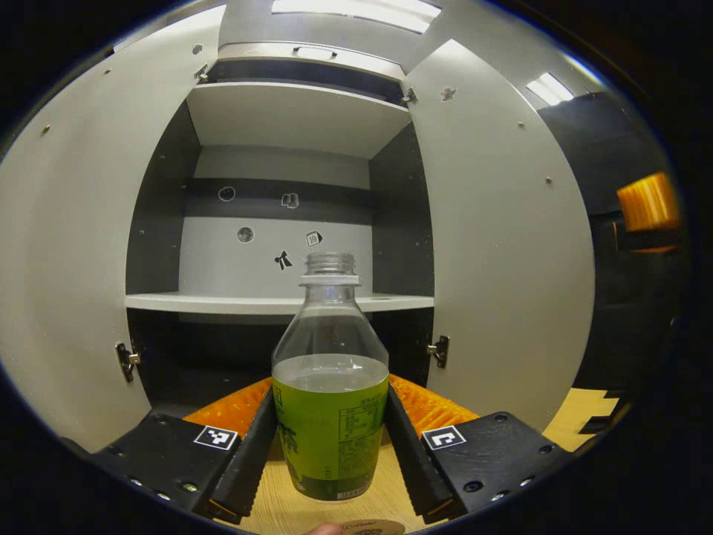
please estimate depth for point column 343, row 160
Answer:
606 mm
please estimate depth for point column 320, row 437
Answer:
84 mm
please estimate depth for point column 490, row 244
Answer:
274 mm
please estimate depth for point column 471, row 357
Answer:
284 mm
